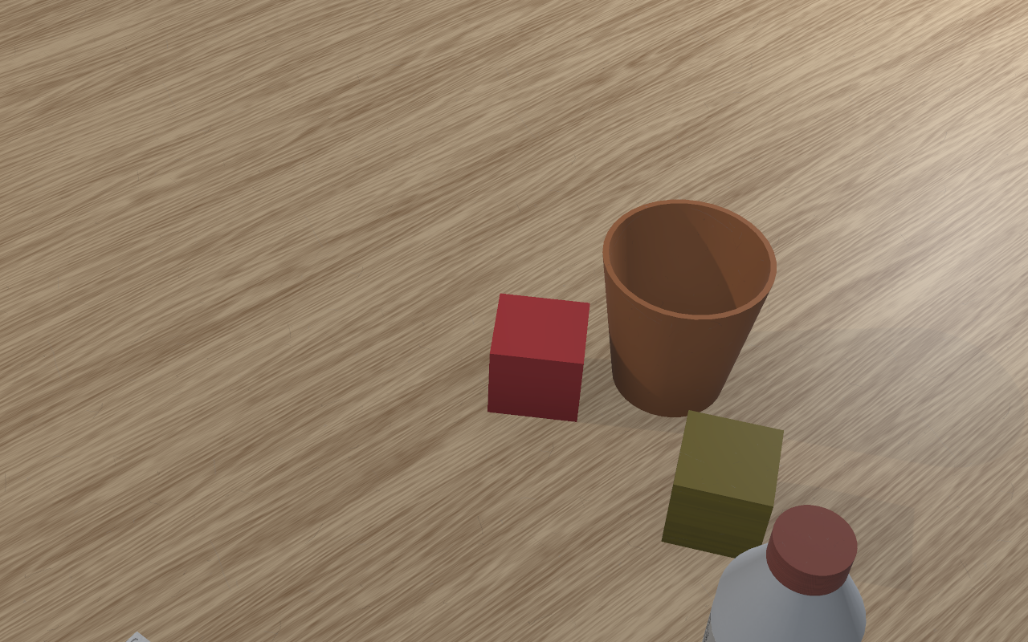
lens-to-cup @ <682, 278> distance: 27.8 inches.
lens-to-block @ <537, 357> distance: 25.8 inches.
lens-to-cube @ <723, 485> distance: 23.8 inches.
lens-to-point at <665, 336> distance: 25.0 inches.
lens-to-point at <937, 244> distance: 31.2 inches.
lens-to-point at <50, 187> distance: 31.4 inches.
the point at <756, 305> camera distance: 24.8 inches.
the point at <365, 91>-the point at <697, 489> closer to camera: The point at <697, 489>.
